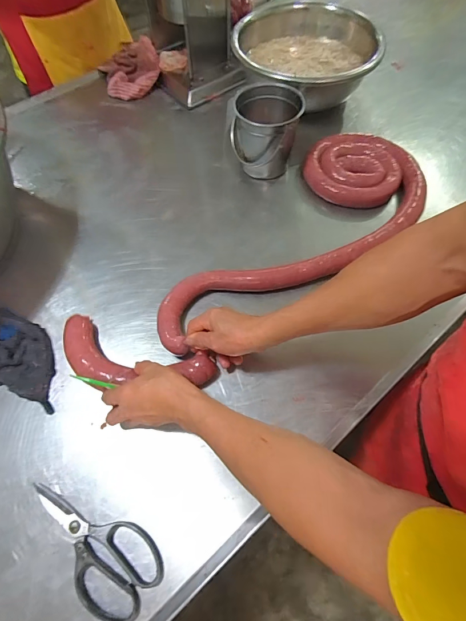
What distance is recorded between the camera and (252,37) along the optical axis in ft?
2.711

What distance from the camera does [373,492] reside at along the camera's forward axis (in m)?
0.273

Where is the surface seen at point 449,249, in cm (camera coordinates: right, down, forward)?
(21.2, -5.9, 32.4)

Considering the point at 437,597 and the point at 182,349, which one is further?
the point at 182,349

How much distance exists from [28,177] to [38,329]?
39.8 cm

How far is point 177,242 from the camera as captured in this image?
64.4 centimetres

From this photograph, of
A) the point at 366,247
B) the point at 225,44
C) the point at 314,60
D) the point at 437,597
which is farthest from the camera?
the point at 225,44

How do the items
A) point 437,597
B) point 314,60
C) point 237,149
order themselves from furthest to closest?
point 314,60 > point 237,149 > point 437,597

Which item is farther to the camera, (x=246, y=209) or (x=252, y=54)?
(x=252, y=54)

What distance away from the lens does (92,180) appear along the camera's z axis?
2.379 feet

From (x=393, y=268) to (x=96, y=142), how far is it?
737 millimetres

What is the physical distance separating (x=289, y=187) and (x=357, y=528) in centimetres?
61.0

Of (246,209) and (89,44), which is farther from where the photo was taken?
(89,44)

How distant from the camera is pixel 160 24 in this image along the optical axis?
874 mm

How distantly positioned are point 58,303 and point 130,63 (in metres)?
0.689

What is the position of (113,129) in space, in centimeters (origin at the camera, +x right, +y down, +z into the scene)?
(-29.0, -44.2, 80.9)

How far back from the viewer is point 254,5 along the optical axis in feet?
2.949

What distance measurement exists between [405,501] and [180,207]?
610 mm

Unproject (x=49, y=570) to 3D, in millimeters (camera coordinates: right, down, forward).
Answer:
(-236, 335, 427)

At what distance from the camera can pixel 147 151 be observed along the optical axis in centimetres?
75.5

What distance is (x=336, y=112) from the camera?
2.634 ft

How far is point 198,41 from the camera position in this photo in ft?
2.925

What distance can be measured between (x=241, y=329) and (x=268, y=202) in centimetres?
35.4
